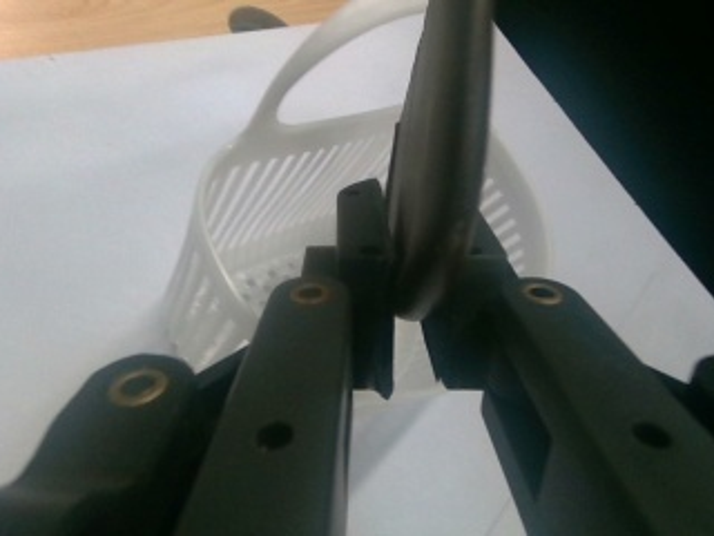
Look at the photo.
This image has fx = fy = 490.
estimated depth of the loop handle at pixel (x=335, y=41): 5 inches
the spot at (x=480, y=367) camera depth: 3 inches
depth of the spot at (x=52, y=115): 8 inches
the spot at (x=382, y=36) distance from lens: 14 inches
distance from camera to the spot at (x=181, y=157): 9 inches
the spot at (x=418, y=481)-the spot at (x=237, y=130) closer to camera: the spot at (x=418, y=481)
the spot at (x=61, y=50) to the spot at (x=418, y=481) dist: 11 inches
